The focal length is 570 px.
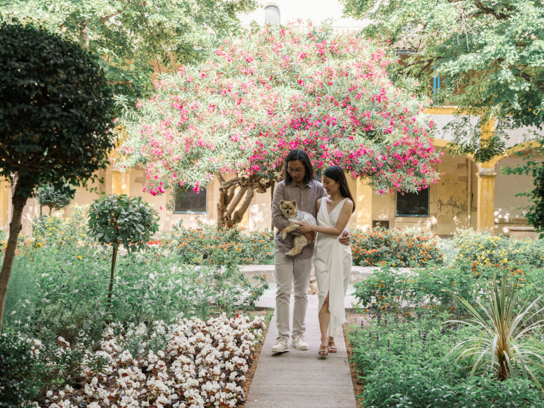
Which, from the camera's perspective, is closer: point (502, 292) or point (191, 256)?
point (502, 292)

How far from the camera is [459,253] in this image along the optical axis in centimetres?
936

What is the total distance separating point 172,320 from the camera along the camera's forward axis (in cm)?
550

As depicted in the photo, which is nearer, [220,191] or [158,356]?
[158,356]

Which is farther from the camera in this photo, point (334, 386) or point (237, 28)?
point (237, 28)

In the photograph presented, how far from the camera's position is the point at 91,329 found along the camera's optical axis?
16.4ft

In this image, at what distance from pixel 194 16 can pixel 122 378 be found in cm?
1089

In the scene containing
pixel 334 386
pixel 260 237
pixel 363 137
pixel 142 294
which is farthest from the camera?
pixel 260 237

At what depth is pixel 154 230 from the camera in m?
5.88

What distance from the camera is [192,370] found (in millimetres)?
4276

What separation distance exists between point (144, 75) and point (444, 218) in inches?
448

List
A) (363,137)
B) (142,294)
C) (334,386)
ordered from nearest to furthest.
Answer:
(334,386), (142,294), (363,137)

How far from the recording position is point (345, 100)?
9.67 metres

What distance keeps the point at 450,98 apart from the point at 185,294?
405 inches

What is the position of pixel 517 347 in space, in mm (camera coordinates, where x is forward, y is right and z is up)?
(4056, 1770, -1032)

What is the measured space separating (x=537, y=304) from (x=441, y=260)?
15.8 feet

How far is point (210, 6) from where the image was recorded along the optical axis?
13821 mm

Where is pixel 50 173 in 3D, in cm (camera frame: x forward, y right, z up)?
(271, -102, 14)

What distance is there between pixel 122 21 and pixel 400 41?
6.48m

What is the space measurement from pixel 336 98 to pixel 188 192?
37.4 ft

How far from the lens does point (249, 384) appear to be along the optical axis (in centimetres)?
443

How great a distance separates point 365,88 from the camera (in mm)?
9800

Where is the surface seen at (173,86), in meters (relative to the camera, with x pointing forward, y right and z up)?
(10.99, -1.89, 2.25)
